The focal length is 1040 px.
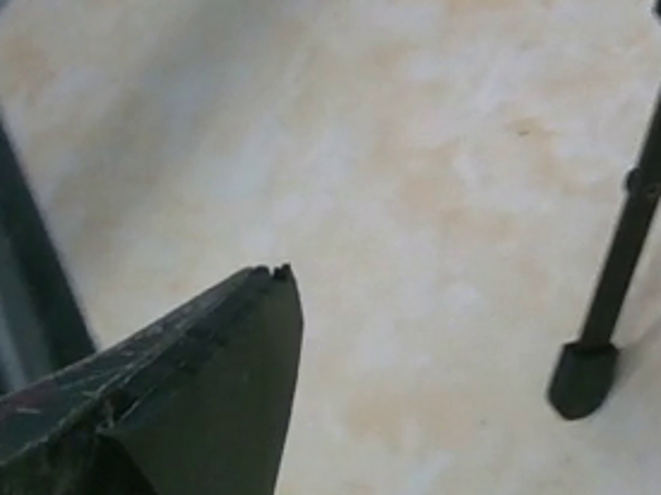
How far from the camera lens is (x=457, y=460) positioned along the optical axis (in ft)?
0.970

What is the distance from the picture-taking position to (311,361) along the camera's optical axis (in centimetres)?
35.6

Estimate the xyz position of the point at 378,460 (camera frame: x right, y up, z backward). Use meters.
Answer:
(0.016, -0.062, -0.318)

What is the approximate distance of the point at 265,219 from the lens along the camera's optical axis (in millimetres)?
404

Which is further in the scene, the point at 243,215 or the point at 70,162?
the point at 70,162

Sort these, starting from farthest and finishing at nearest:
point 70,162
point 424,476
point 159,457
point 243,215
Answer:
point 70,162
point 243,215
point 424,476
point 159,457

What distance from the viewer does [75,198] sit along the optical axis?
51.7cm

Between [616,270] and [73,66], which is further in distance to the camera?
[73,66]

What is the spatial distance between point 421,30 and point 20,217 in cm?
25.6

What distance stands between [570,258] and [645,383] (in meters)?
0.046

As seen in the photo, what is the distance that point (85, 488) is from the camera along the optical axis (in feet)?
0.301

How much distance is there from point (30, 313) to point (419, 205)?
0.230m

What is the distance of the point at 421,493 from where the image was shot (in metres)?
0.301

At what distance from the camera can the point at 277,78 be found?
1.426ft

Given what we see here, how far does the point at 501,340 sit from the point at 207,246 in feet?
0.519

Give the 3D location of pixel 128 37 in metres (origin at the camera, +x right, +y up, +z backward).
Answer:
(-0.097, 0.106, -0.545)

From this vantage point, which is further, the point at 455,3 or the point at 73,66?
the point at 73,66

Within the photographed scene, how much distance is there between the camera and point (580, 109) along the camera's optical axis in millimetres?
308

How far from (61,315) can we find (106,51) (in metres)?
0.145

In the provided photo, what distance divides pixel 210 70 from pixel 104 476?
39.4 cm

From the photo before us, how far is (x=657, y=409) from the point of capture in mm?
254

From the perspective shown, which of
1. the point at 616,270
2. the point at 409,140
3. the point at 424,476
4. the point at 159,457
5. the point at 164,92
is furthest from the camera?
the point at 164,92

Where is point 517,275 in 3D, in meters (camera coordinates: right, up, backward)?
(0.055, -0.008, -0.303)
